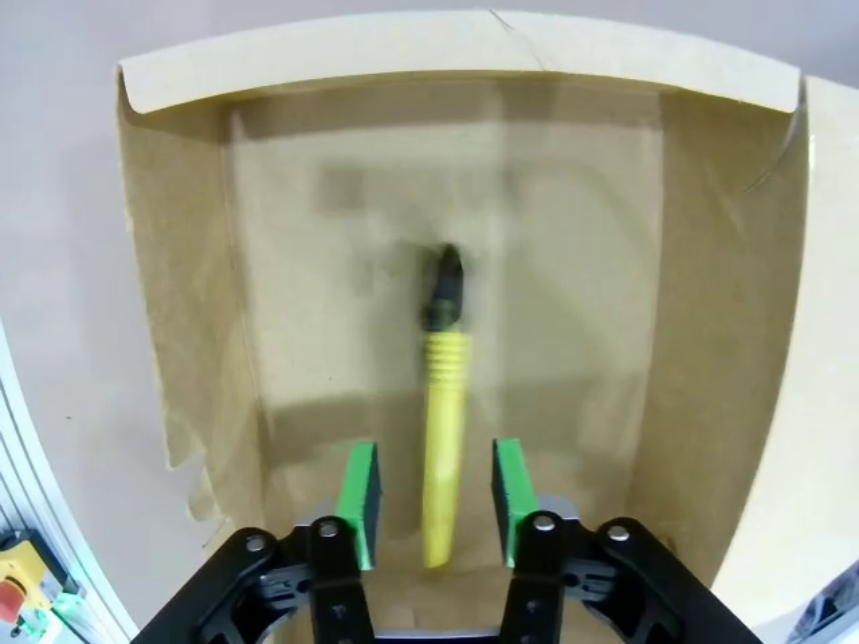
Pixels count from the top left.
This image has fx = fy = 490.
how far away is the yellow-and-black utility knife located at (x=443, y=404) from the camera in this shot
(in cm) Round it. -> 18 centimeters.
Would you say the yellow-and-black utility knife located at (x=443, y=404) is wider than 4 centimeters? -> No
